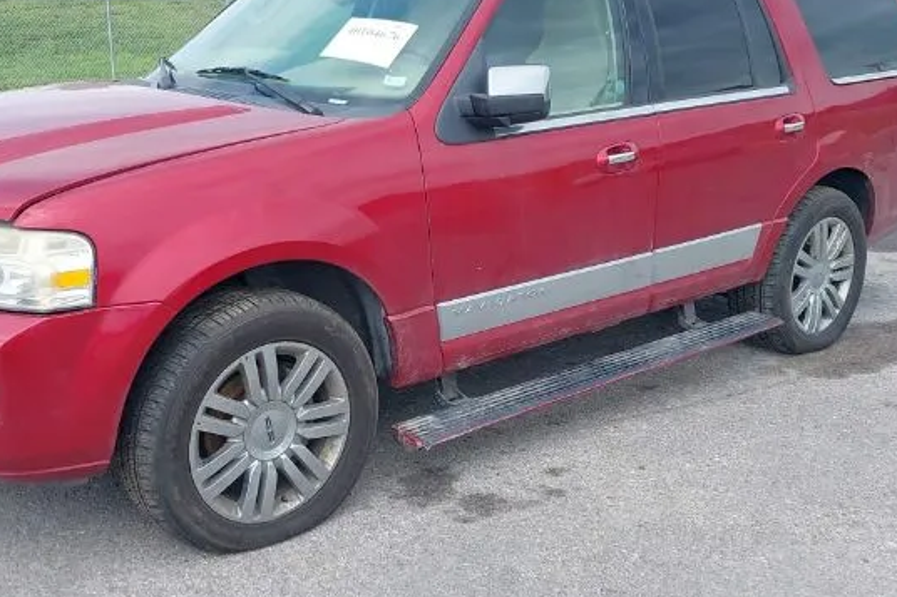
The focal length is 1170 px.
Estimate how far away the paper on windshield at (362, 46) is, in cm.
423.4
